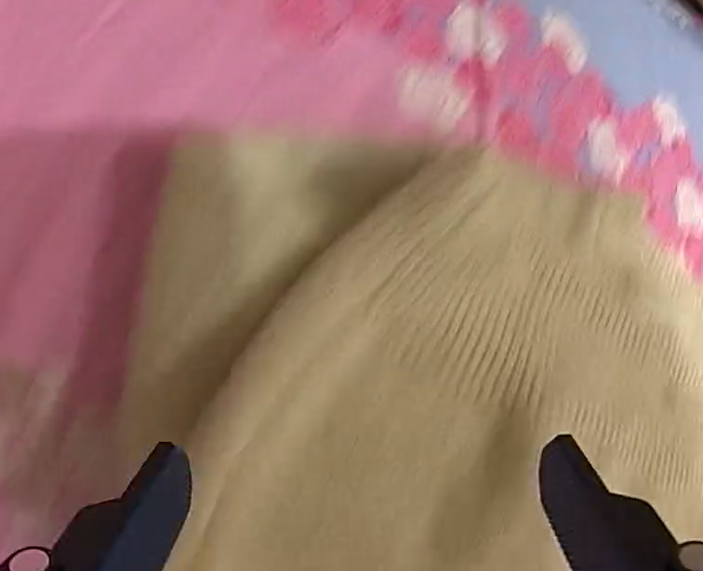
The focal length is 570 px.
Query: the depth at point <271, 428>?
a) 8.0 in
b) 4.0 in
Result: a
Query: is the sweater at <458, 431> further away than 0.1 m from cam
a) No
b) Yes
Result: b
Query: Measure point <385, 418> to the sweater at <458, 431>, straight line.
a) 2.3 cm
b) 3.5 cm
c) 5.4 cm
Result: b
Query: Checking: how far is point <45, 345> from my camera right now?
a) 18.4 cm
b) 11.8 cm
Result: a
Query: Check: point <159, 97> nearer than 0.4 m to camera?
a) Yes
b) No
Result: a
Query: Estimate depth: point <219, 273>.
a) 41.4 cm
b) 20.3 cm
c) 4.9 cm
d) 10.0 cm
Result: b
